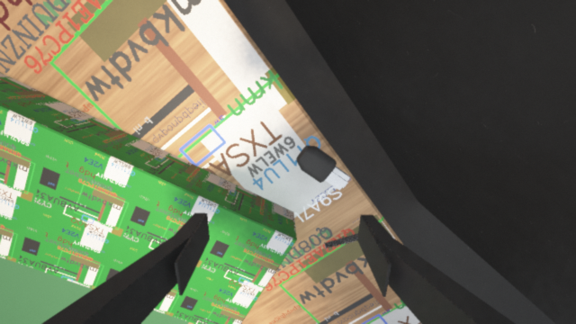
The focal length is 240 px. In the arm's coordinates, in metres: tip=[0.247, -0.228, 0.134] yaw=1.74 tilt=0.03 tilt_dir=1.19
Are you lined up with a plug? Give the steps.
Plug: pixel (321, 166)
Going straight down, the gripper lands at: (282, 170)
Error right in the image: about 0.026 m
Error up in the image: about 0.008 m
Image right, in the arm's axes = (cos(yaw), sin(yaw)) = (cos(1.74), sin(1.74)) = (-0.168, 0.986)
Image up, in the arm's axes = (-sin(yaw), cos(yaw)) = (-0.986, -0.168)
Move = error right * image right + error up * image up = 0.026 * (-0.168, 0.986) + 0.008 * (-0.986, -0.168) = (-0.012, 0.024) m
Target = tip + move = (0.247, -0.228) + (-0.012, 0.024) = (0.235, -0.204) m
Length of the move = sqrt((-0.012)^2 + 0.024^2) = 0.027 m
Lined up (within 0.02 m)? 0.027 >= 0.02, so no
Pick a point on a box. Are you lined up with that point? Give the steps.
Box: pixel (126, 207)
Going straight down, the gripper lands at: (282, 170)
Error right in the image: about -0.091 m
Error up in the image: about -0.010 m
Image right, in the arm's axes = (cos(yaw), sin(yaw)) = (cos(1.74), sin(1.74)) = (-0.168, 0.986)
Image up, in the arm's axes = (-sin(yaw), cos(yaw)) = (-0.986, -0.168)
Move = error right * image right + error up * image up = -0.091 * (-0.168, 0.986) + (-0.010) * (-0.986, -0.168) = (0.025, -0.088) m
Target = tip + move = (0.247, -0.228) + (0.025, -0.088) = (0.272, -0.316) m
Length of the move = sqrt(0.025^2 + (-0.088)^2) = 0.091 m
Lined up (within 0.02 m)? 0.091 >= 0.02, so no
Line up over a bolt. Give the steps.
Bolt: pixel (341, 240)
Going straight down, the gripper lands at: (282, 170)
Error right in the image: about 0.046 m
Error up in the image: about -0.056 m
Image right, in the arm's axes = (cos(yaw), sin(yaw)) = (cos(1.74), sin(1.74)) = (-0.168, 0.986)
Image up, in the arm's axes = (-sin(yaw), cos(yaw)) = (-0.986, -0.168)
Move = error right * image right + error up * image up = 0.046 * (-0.168, 0.986) + (-0.056) * (-0.986, -0.168) = (0.047, 0.055) m
Target = tip + move = (0.247, -0.228) + (0.047, 0.055) = (0.294, -0.173) m
Length of the move = sqrt(0.047^2 + 0.055^2) = 0.072 m
Lined up to begin with (within 0.02 m)? 0.072 >= 0.02, so no
